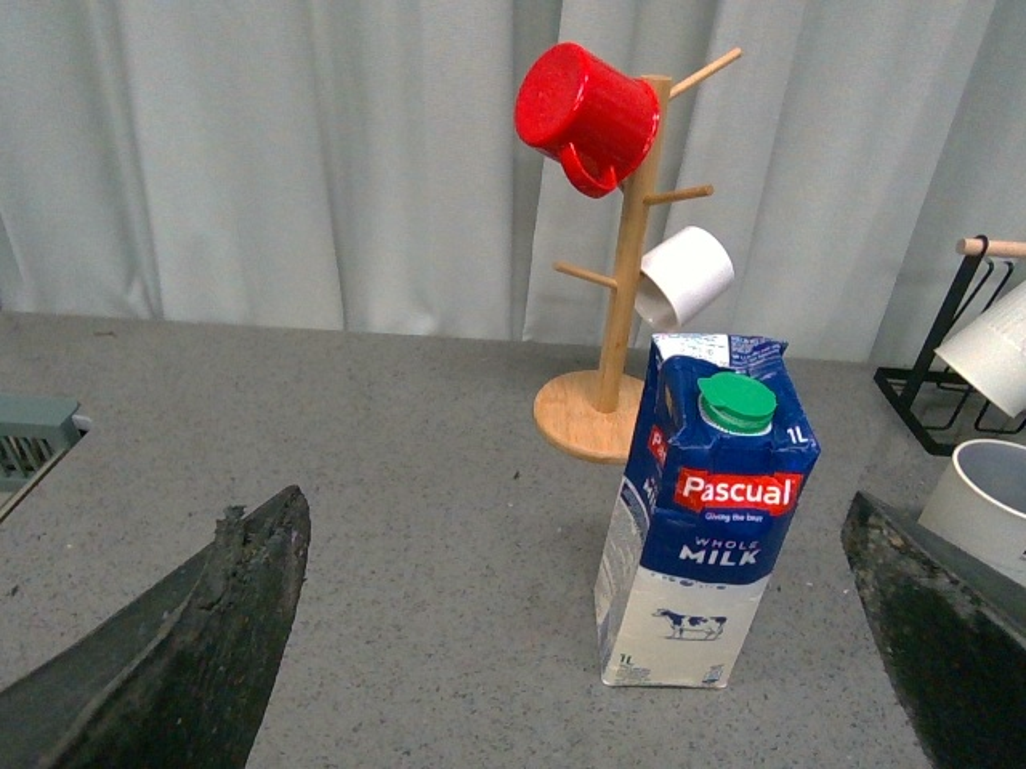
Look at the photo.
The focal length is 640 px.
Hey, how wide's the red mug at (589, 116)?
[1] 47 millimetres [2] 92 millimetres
[2]
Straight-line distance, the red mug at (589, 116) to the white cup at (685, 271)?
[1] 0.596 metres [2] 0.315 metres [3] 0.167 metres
[3]
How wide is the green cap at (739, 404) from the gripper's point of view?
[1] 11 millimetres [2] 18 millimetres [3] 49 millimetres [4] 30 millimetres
[4]
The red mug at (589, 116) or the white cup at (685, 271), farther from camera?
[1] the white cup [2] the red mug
[1]
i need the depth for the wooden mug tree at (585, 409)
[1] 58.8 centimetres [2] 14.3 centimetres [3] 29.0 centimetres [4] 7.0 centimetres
[1]
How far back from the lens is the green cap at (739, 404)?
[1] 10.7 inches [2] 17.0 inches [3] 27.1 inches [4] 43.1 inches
[1]
